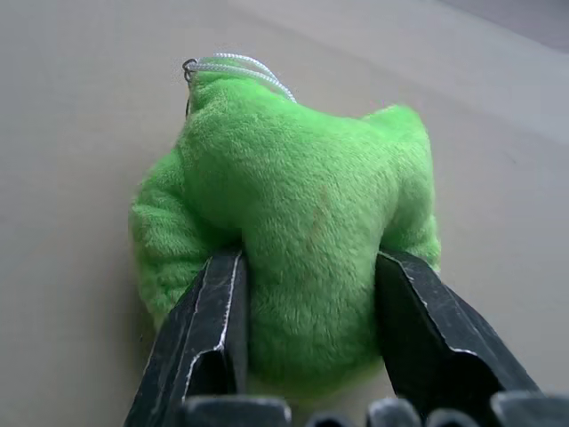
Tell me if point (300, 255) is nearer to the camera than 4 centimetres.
no
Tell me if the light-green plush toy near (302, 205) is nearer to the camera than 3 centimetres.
no
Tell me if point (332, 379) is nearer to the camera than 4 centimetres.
no
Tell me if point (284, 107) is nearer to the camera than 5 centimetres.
no
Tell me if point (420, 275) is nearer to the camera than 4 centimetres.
no
